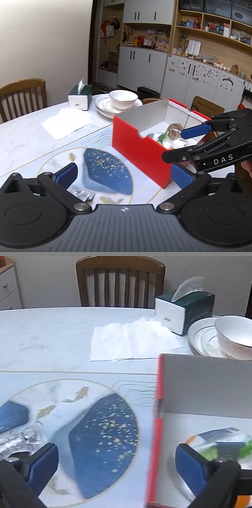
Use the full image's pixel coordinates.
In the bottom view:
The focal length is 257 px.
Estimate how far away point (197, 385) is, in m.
0.351
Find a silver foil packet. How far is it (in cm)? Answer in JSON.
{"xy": [7, 445], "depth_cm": 32.8}
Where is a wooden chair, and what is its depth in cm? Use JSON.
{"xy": [120, 279], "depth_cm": 123.4}
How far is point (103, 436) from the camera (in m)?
0.365
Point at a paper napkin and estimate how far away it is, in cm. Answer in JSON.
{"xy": [130, 340], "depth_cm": 55.0}
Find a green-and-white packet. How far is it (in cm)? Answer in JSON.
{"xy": [223, 442], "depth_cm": 27.6}
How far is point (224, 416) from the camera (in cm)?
38.0
